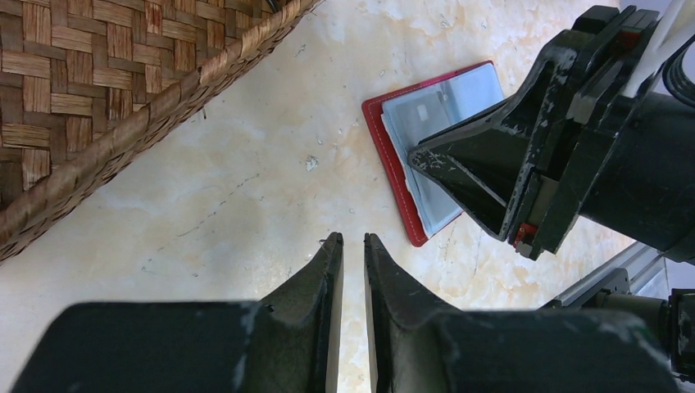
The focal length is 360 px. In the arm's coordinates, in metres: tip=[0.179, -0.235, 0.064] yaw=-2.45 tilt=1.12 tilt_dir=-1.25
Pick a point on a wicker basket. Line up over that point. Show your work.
Wicker basket: pixel (116, 65)
Going straight down, the gripper lands at: (294, 242)
Error right in the picture ≈ -0.087 m
Error up in the picture ≈ 0.073 m
Picture right, in the arm's axes = (cos(yaw), sin(yaw)) = (cos(-2.45), sin(-2.45)) = (-0.770, -0.638)
Picture up, in the arm's axes = (-sin(yaw), cos(yaw)) = (0.638, -0.770)
Move = error right * picture right + error up * picture up = -0.087 * (-0.770, -0.638) + 0.073 * (0.638, -0.770) = (0.114, -0.001) m
Goal = tip + move = (0.179, -0.235) + (0.114, -0.001) = (0.293, -0.236) m
Length of the move = sqrt(0.114^2 + (-0.001)^2) = 0.114 m
Lined up already (within 0.02 m)? 0.114 >= 0.02, so no
